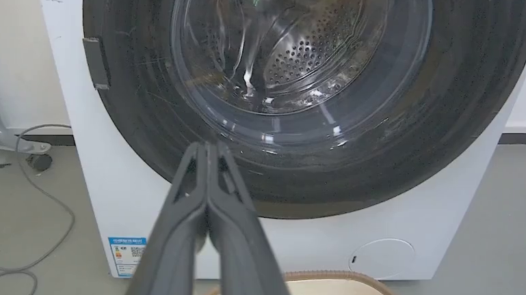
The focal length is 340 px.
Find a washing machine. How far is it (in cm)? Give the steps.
Location: (301, 26)
Opposite edges: (62, 87), (520, 87)
Size in the image = 520 - 62 = 458 px
Real size ≈ 55.3 cm
Distance from the camera = focal length · real size / size in the image = 340 · 55.3 / 458 = 41.1 cm
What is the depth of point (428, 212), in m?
0.531
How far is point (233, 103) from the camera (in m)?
0.490
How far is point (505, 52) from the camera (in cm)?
34.9
